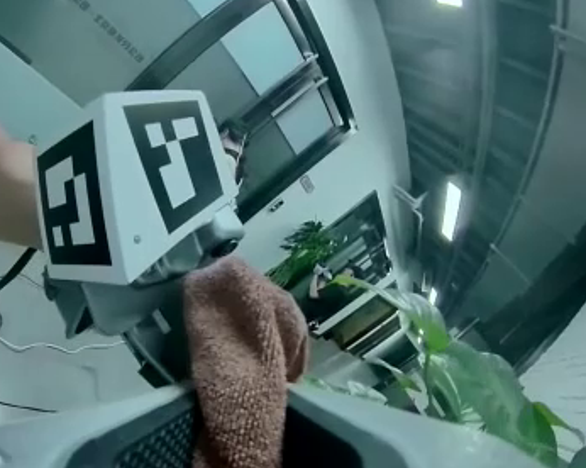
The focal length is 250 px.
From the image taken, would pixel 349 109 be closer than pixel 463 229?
Yes

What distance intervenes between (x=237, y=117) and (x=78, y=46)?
4.541 ft

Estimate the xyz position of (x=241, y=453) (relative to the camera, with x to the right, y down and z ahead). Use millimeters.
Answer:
(-13, 64, 59)

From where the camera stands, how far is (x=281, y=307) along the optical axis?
0.316 ft

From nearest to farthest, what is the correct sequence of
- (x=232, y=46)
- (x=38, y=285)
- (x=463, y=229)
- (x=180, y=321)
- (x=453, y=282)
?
(x=180, y=321), (x=38, y=285), (x=232, y=46), (x=463, y=229), (x=453, y=282)

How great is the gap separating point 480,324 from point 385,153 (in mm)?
2550

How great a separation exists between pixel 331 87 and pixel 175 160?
108.34 inches

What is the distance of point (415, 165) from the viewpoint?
364.4 cm

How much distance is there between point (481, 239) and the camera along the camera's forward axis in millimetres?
3152

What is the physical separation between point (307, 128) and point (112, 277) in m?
2.792

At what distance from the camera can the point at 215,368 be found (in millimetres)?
75

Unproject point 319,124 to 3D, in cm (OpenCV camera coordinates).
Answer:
(30.1, -116.7, 267.6)

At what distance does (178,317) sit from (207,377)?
0.060 m

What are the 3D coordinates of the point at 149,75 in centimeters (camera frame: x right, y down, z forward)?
(-100.5, -120.5, 155.0)

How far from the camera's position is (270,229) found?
3.160m

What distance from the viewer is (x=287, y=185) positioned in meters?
2.865

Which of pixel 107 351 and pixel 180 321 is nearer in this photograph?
pixel 180 321

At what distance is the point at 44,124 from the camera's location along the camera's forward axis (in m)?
1.296

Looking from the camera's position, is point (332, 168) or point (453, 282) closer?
point (332, 168)

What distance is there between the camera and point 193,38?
1.556 m

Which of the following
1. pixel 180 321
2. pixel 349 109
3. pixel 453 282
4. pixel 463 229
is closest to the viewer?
pixel 180 321

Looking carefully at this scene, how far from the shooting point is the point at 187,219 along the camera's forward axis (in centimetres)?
10.7

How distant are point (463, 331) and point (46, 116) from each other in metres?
4.825
